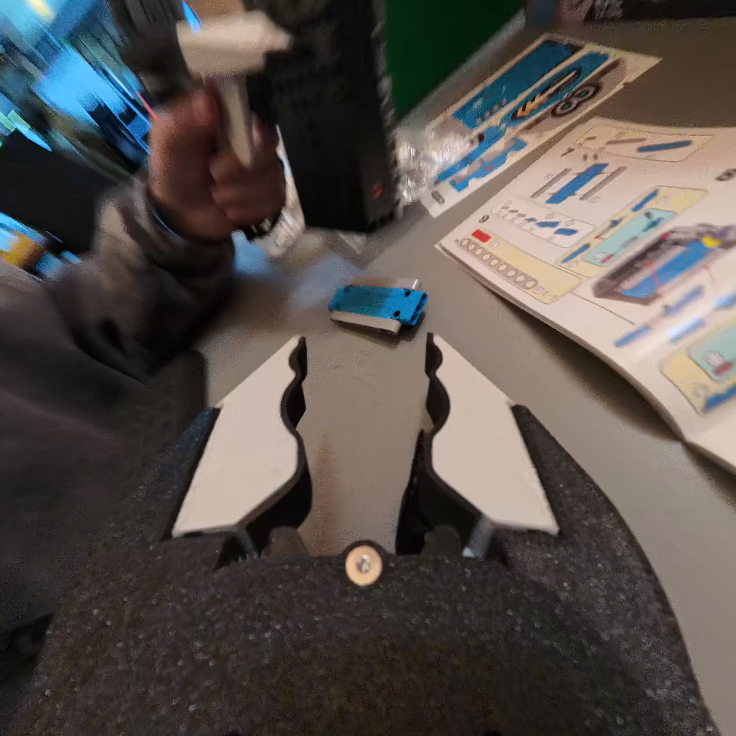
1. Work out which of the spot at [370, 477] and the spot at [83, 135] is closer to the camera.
The nearer one is the spot at [370, 477].
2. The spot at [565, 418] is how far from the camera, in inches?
5.7 in or so.
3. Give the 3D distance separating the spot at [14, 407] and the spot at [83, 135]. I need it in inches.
About 190.2 in, straight-line.
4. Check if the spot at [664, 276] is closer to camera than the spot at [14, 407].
Yes
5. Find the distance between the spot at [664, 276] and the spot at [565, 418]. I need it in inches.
About 2.9 in, straight-line.
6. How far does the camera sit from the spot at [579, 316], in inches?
5.7 in, roughly.
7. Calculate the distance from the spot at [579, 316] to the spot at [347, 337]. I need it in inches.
About 5.9 in, straight-line.
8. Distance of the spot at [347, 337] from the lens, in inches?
The depth is 9.5 in.
